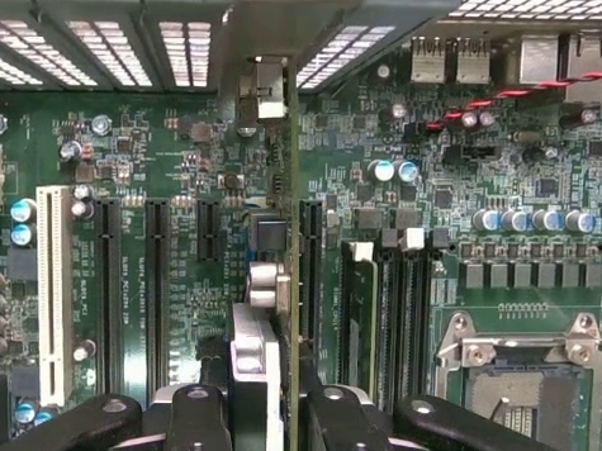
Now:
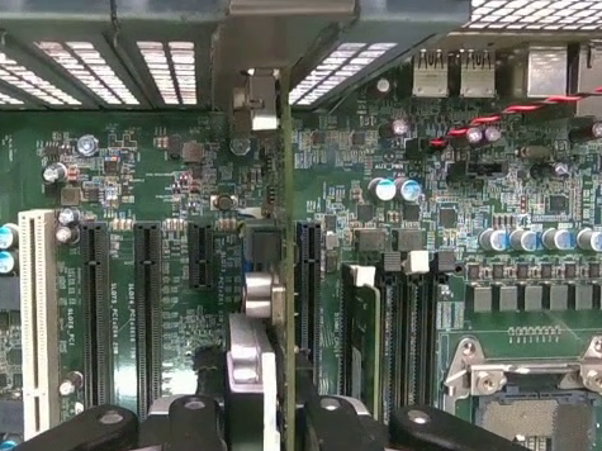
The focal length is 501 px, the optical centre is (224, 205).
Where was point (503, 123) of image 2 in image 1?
[497, 109]
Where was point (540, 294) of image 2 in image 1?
[529, 272]
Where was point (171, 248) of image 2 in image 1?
[180, 224]
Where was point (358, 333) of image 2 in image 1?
[355, 306]
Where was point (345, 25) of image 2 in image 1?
[349, 10]
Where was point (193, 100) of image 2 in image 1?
[203, 82]
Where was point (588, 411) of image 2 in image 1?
[572, 383]
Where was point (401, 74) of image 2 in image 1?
[400, 60]
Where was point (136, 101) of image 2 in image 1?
[149, 83]
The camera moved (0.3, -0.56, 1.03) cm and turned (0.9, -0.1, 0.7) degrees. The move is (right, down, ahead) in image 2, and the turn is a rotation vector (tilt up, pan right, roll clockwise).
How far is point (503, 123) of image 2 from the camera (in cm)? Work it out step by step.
Match in image 1: (497, 109)
Lens distortion: small
With the camera's turn undone = (497, 109) rotated by (-0.9, 0.1, -0.7) degrees = (496, 114)
Parallax in y = 114 − 123 = -9 px, too small to triangulate
Depth ≈ 19.8 cm
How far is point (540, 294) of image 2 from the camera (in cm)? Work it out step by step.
Match in image 1: (529, 272)
Lens distortion: small
With the camera's turn undone = (529, 272) rotated by (-0.9, 0.1, -0.7) degrees = (532, 276)
Parallax in y = 276 − 294 = -18 px
Pixels from centre = 276 − 205 = 71 px
Depth = (focal length × move down − pixels from centre × move ahead) / parallax = (501 × (-0.56) − 71 × 1.03) / (-18) = (-280.56 − 73.13) / (-18) = -353.69 / (-18) = 19.6 cm
